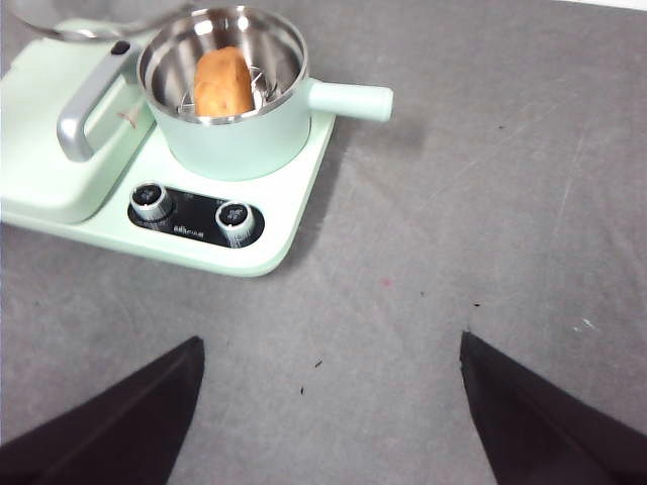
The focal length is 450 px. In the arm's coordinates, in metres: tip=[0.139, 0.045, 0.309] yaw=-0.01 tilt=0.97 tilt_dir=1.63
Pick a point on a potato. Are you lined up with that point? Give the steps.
Potato: at (223, 81)
Spot straight below the gripper: below the image
Error right in the image ≈ -0.113 m
Error up in the image ≈ 0.306 m
Image right, in the arm's axes = (cos(yaw), sin(yaw)) = (cos(-0.01), sin(-0.01)) = (1.000, -0.010)
Image up, in the arm's axes = (-sin(yaw), cos(yaw)) = (0.010, 1.000)
Move = error right × image right + error up × image up = -0.113 × (1.000, -0.010) + 0.306 × (0.010, 1.000) = (-0.110, 0.307) m
Goal = tip + move = (0.139, 0.045) + (-0.110, 0.307) = (0.029, 0.352) m
Distance to move = √((-0.110)² + 0.307²) = 0.326 m
Lined up (within 0.02 m)? 0.326 ≥ 0.02, so no
